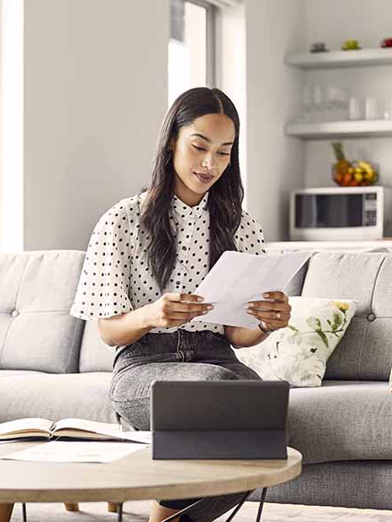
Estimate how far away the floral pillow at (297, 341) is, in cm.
329.3
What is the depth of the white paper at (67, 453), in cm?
206.8
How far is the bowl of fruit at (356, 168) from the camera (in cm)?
713.5
